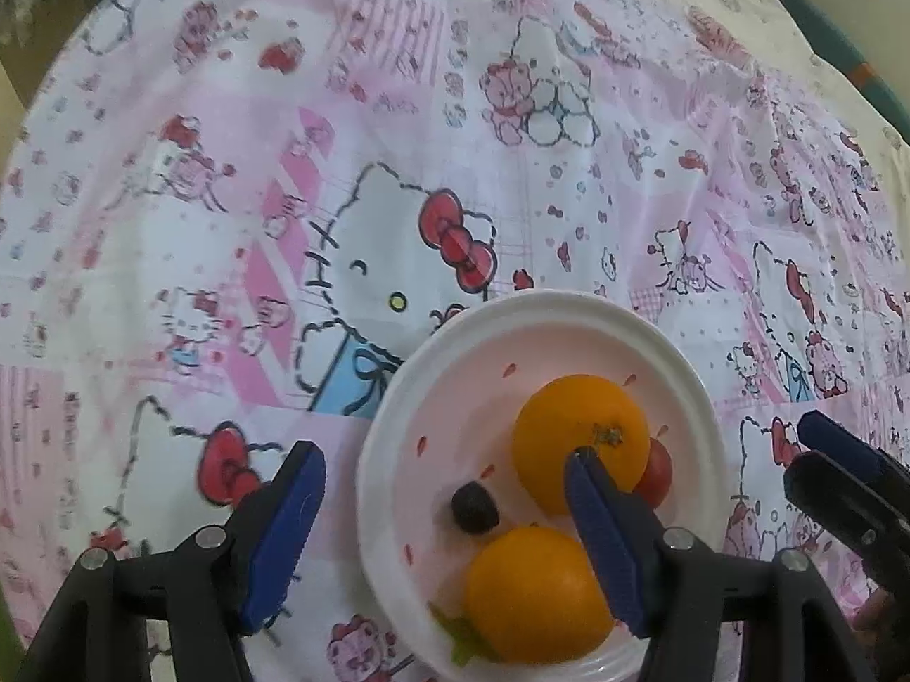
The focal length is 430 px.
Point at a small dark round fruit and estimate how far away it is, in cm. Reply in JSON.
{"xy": [473, 506], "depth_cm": 17.4}
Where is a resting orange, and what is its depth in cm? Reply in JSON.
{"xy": [574, 411], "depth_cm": 16.5}
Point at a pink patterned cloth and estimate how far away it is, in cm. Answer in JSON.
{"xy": [332, 126], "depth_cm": 22.1}
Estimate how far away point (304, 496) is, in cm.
10.1
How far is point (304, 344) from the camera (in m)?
0.178
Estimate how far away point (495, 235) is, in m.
0.228
